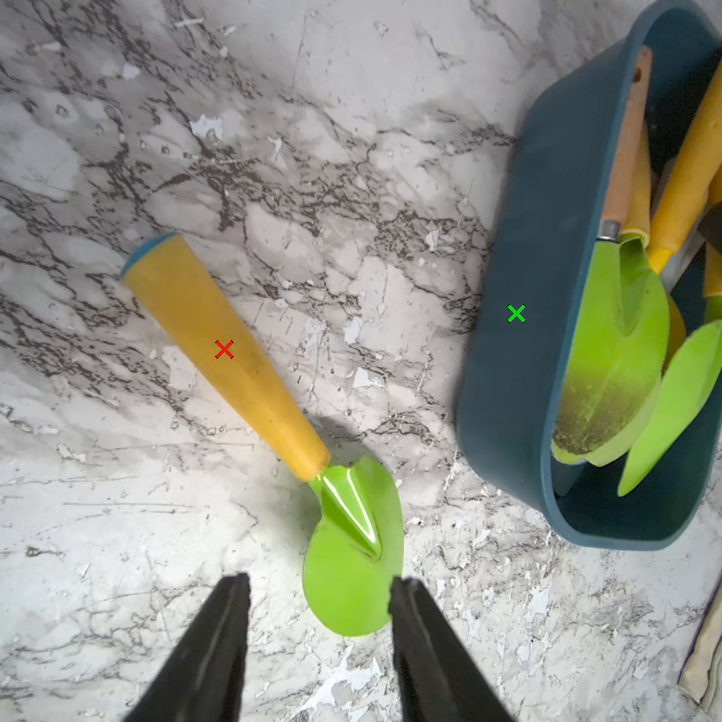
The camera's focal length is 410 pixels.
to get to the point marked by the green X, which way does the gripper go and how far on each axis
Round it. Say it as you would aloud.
right four inches; up one inch; forward five inches
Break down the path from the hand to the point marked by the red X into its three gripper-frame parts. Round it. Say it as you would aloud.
left one inch; up one inch; forward three inches
